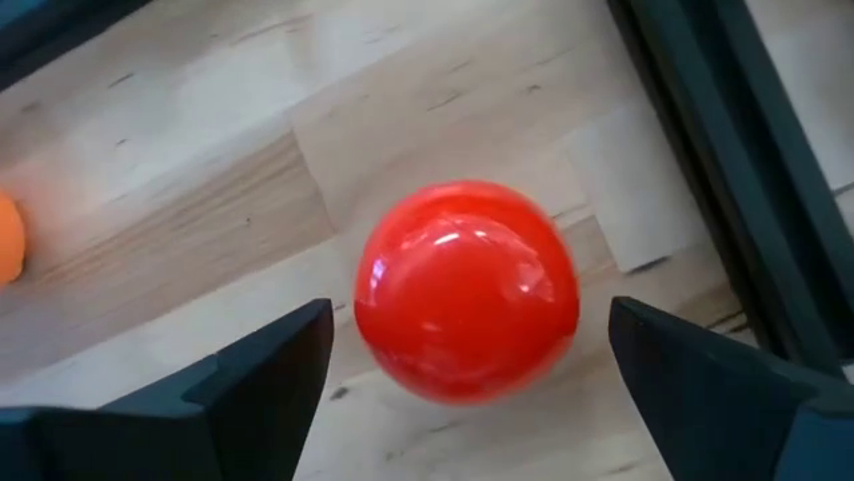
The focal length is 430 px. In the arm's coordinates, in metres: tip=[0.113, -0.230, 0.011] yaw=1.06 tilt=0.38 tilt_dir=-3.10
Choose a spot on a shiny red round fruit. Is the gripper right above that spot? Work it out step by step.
Shiny red round fruit: pixel (466, 290)
Where the gripper would land: (475, 317)
Offset right in the image: about 0.000 m
Offset up in the image: about 0.009 m
Image right, in the arm's axes = (cos(yaw), sin(yaw)) = (cos(1.06), sin(1.06)) = (0.489, 0.872)
Image up, in the arm's axes = (-sin(yaw), cos(yaw)) = (-0.872, 0.489)
Move = offset right * image right + offset up * image up = 0.000 * (0.489, 0.872) + 0.009 * (-0.872, 0.489) = (-0.008, 0.004) m
Target = tip + move = (0.113, -0.230) + (-0.008, 0.004) = (0.105, -0.226) m
Distance to move = sqrt((-0.008)^2 + 0.004^2) = 0.009 m
Lined up (within 0.02 m)? 0.009 < 0.02, so yes
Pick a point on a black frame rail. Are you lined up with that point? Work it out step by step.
Black frame rail: pixel (722, 147)
Where the gripper would land: (475, 317)
Offset right in the image: about 0.059 m
Offset up in the image: about 0.042 m
Image right, in the arm's axes = (cos(yaw), sin(yaw)) = (cos(1.06), sin(1.06)) = (0.489, 0.872)
Image up, in the arm's axes = (-sin(yaw), cos(yaw)) = (-0.872, 0.489)
Move = offset right * image right + offset up * image up = 0.059 * (0.489, 0.872) + 0.042 * (-0.872, 0.489) = (-0.008, 0.072) m
Target = tip + move = (0.113, -0.230) + (-0.008, 0.072) = (0.105, -0.158) m
Distance to move = sqrt((-0.008)^2 + 0.072^2) = 0.072 m
Lined up (within 0.02 m)? 0.072 >= 0.02, so no
